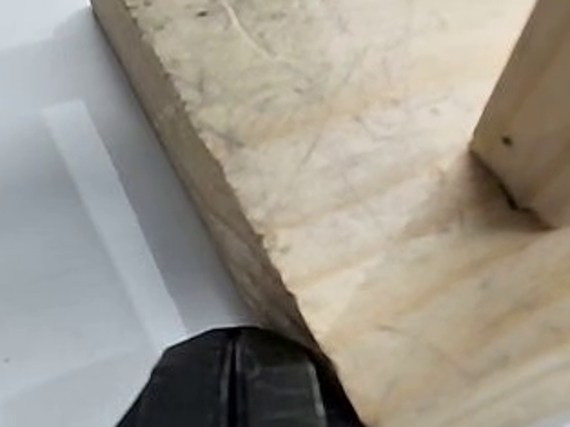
### The spot at 291,186 is how far from the camera?
The camera is 3.6 in from the spot at 291,186.

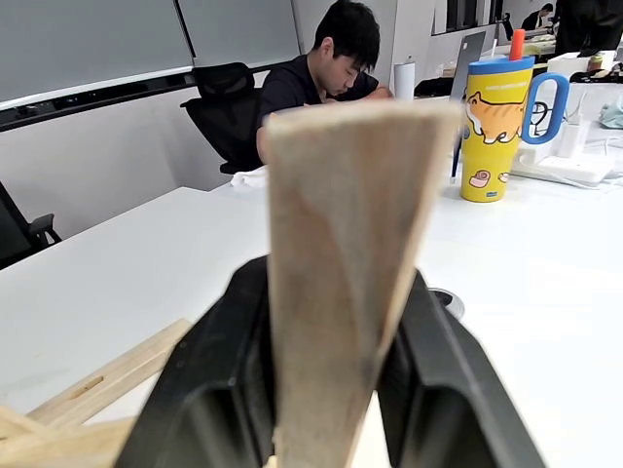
### The spot at 547,145 is how far from the camera?
The camera is 20.3 in from the spot at 547,145.

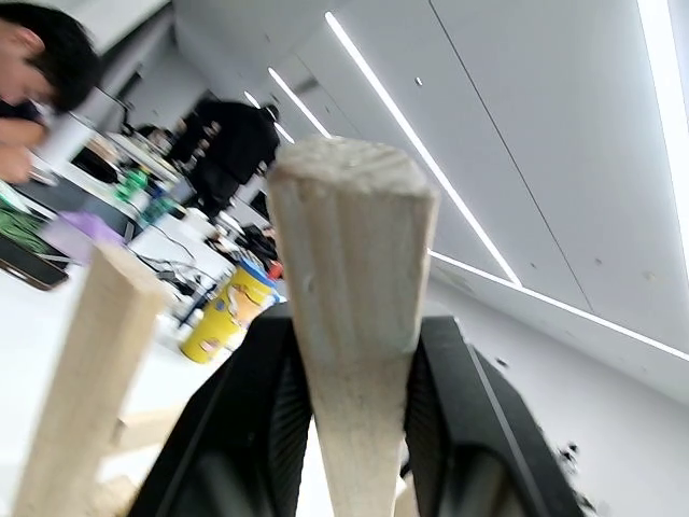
### The spot at 12,383 is how far from the camera?
The camera is 12.7 in from the spot at 12,383.

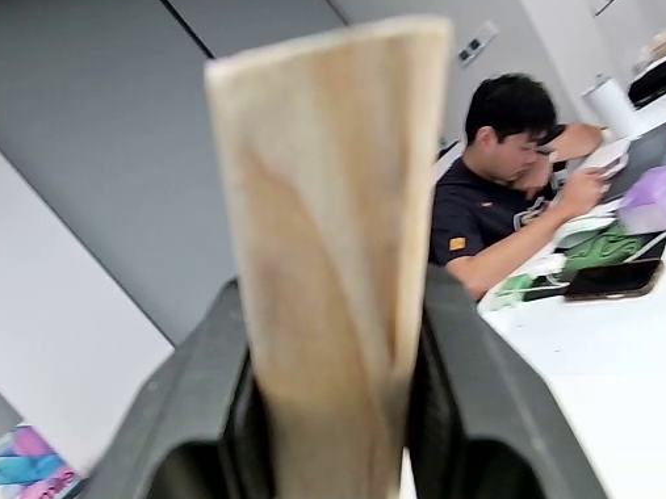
### The spot at 336,478 is how far from the camera?
The camera is 2.7 in from the spot at 336,478.

